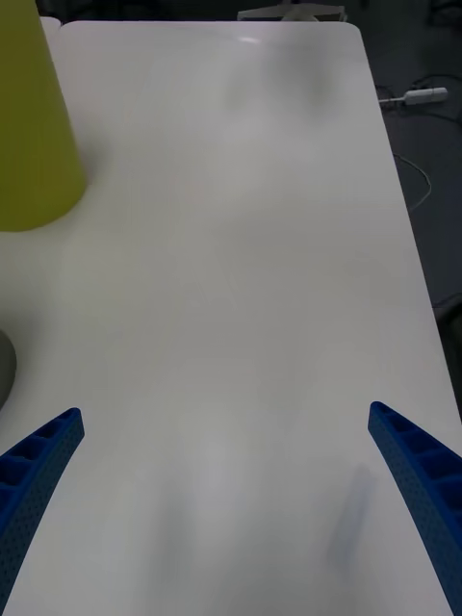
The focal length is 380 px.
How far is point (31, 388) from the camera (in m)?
0.369
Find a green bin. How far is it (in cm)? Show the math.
Location: (34, 125)
Endpoints: (42, 28), (42, 225)
Size in the image = 225 - 28 = 197 px
Actual size ≈ 20.7 cm
Distance = focal length × actual size / size in the image = 380 × 20.7 / 197 = 39.9 cm
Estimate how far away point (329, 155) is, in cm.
54.0
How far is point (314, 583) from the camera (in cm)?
28.6
